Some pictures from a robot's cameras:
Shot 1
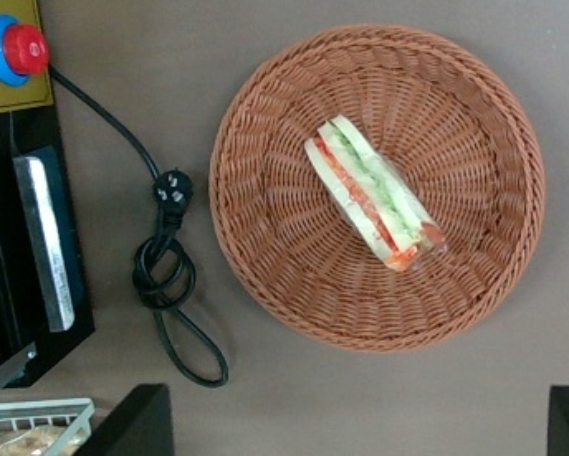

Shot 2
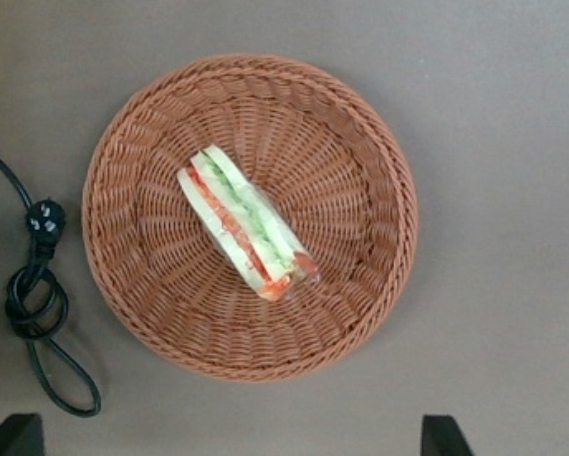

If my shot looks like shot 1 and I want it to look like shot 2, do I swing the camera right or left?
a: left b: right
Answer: b
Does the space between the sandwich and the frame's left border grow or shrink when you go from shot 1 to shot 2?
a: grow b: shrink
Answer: b
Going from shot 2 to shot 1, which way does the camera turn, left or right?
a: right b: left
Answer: b
